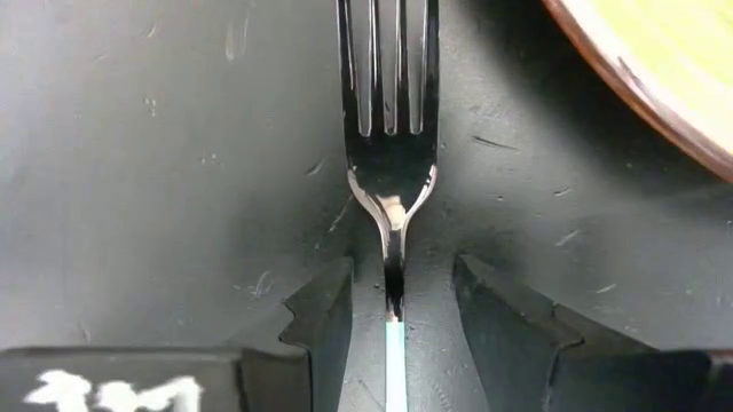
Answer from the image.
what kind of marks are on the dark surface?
small scratches and scuffs
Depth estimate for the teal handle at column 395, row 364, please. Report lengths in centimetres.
Roughly 11.1 cm.
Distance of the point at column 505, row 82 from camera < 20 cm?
Yes.
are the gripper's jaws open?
yes, they're open
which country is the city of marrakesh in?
marrakesh is in morocco.
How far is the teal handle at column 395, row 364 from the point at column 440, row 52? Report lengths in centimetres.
Roughly 9.1 cm.
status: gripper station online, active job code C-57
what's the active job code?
C-57
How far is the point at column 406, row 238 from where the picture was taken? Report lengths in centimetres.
Roughly 10.8 cm.
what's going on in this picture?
a metal fork with a pale teal handle lies on a dark surface between two black gripper jaws, with part of a brown-rimmed dish at the top right.
